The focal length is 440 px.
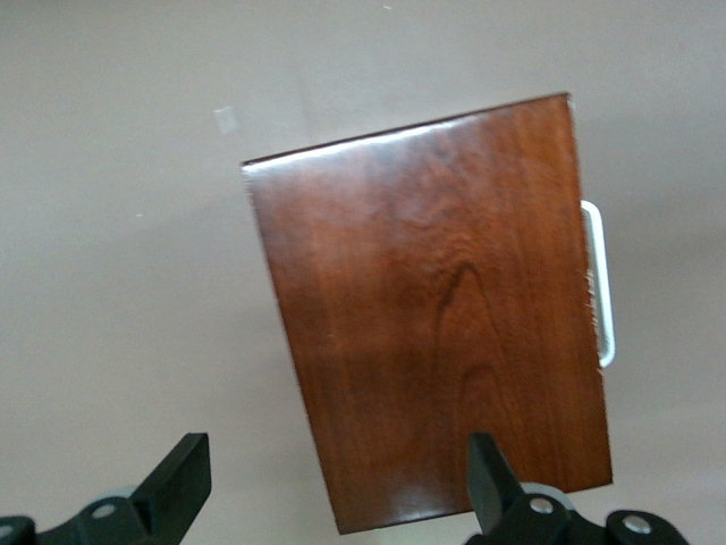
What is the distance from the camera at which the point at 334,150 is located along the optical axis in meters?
0.338

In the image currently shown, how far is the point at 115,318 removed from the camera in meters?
0.580

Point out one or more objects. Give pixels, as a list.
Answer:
- handle (599, 284)

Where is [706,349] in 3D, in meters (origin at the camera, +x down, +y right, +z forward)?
(0.097, 0.460, 0.590)

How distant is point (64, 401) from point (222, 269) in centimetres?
29.7

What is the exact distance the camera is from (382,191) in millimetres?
344

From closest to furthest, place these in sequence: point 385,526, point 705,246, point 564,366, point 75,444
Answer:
point 564,366, point 385,526, point 705,246, point 75,444

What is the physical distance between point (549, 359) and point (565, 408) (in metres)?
0.049

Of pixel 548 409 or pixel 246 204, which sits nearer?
pixel 548 409

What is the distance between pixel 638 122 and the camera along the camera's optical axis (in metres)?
0.531

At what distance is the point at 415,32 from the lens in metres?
0.512

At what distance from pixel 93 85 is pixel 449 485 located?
0.593 m

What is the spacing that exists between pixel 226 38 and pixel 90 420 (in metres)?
0.538

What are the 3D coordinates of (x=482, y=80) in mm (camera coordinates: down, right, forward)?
(-236, 139, 523)

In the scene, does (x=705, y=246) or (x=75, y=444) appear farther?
(x=75, y=444)

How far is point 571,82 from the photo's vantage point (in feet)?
1.714

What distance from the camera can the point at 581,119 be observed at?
1.741 ft

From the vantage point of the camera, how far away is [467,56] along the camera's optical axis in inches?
20.37
